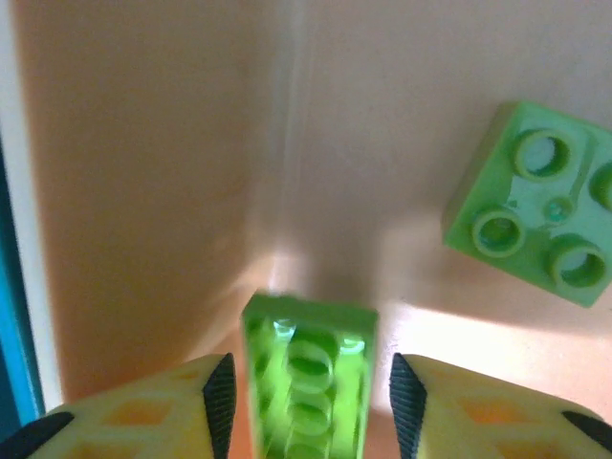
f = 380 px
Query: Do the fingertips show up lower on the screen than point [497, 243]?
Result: yes
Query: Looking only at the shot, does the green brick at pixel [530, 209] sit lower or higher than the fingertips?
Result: higher
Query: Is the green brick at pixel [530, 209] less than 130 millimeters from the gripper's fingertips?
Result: yes
